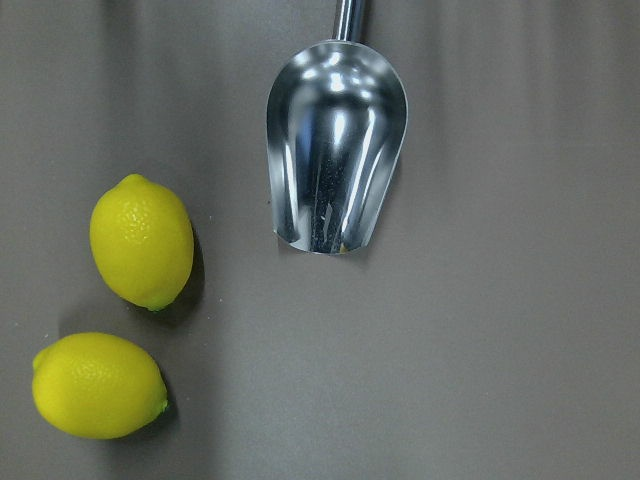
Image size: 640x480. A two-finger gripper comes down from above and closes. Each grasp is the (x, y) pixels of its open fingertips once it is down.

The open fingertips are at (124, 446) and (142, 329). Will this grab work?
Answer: Yes

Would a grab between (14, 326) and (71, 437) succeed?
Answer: No

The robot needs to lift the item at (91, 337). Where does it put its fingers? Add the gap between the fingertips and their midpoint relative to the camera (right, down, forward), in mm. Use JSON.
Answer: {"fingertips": [[91, 320], [116, 440]], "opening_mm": 88, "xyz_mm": [-154, 101, 329]}

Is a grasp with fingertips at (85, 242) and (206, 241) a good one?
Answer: Yes

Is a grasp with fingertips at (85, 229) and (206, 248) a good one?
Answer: Yes

